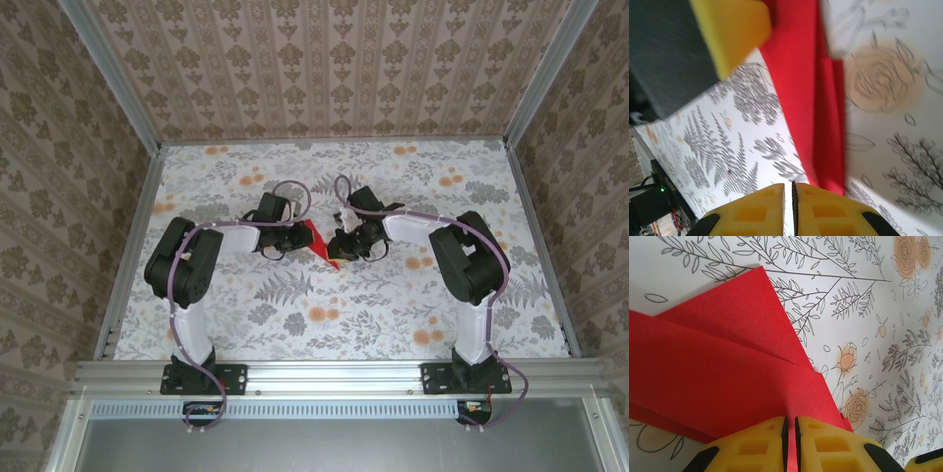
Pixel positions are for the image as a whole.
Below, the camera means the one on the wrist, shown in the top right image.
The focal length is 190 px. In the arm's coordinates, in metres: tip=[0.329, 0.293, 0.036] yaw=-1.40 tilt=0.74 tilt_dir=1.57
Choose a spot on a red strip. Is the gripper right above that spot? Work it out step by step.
Red strip: at (801, 83)
Going straight down, the gripper lands at: (814, 171)
Gap right in the image ~ -0.010 m
Gap up in the image ~ 0.048 m
Image right, in the arm's axes = (cos(yaw), sin(yaw)) = (cos(-1.40), sin(-1.40)) = (0.170, -0.985)
Image up, in the arm's axes = (-sin(yaw), cos(yaw)) = (0.985, 0.170)
Move = gap right * image right + gap up * image up = -0.010 * (0.170, -0.985) + 0.048 * (0.985, 0.170) = (0.046, 0.018) m
New position = tip + move = (0.329, 0.293) + (0.046, 0.018) = (0.375, 0.311) m
Length of the move = sqrt(0.046**2 + 0.018**2) = 0.049 m
Lined up (within 0.02 m)? 0.049 >= 0.02, so no
